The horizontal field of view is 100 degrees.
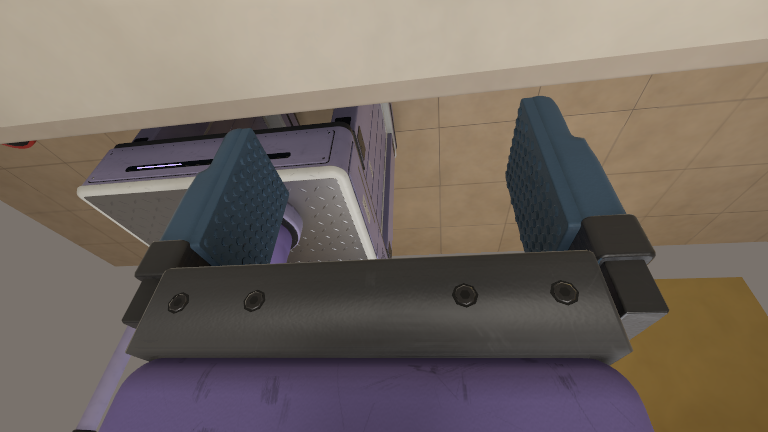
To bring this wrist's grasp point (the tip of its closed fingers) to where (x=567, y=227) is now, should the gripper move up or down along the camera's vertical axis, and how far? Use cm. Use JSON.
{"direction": "down", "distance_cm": 2.7}

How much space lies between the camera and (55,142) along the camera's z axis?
185.1 cm

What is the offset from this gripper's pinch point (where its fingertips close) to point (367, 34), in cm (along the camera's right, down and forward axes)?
(-2.3, -22.3, 31.6)

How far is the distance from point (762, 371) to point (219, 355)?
383.1 cm

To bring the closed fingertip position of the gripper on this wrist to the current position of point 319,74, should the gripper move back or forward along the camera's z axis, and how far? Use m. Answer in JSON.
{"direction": "forward", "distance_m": 0.366}

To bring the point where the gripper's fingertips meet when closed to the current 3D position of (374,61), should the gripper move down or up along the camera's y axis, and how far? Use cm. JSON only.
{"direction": "up", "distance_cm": 20.1}

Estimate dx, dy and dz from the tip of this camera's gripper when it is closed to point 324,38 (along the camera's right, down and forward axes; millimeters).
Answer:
(-83, -221, 323)

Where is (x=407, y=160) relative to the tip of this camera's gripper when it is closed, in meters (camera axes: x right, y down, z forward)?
(0.133, -0.291, 1.725)

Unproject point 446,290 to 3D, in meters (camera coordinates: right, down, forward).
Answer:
(0.012, 0.014, 0.063)

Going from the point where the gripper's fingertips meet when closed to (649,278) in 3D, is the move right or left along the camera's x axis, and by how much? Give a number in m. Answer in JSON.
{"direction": "right", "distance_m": 0.053}

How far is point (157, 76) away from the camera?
0.509 m

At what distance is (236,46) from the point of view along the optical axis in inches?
18.34

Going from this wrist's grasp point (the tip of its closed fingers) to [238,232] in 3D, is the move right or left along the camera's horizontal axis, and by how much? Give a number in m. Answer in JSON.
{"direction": "left", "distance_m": 0.049}

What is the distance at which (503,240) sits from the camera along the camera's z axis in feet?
8.170

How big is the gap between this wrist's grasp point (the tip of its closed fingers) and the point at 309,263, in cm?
6.9

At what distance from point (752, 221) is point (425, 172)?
7.384 ft

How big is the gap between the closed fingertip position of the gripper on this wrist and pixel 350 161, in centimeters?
51.5

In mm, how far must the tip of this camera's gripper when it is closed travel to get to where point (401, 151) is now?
1707

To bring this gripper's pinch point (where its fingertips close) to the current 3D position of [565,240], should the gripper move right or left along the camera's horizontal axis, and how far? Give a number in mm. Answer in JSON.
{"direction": "right", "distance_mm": 44}

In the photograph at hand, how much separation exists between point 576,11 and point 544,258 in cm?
48.7
